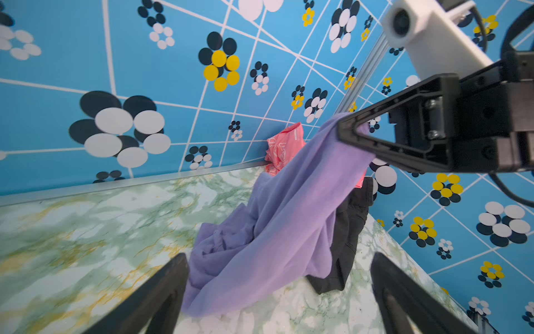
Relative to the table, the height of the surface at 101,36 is 10.3 inches.
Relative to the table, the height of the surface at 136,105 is 6.2 inches.
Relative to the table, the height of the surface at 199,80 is 8.9 inches.
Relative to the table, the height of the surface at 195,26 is 12.6 inches.
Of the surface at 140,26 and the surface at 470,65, the surface at 470,65 is higher.
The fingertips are 11.9 inches off the table.
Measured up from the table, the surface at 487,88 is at 16.3 inches.
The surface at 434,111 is 15.3 inches above the table.
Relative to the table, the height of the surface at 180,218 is 0.0 inches.
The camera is 15.3 inches above the table.
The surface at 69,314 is 0.0 inches above the table.
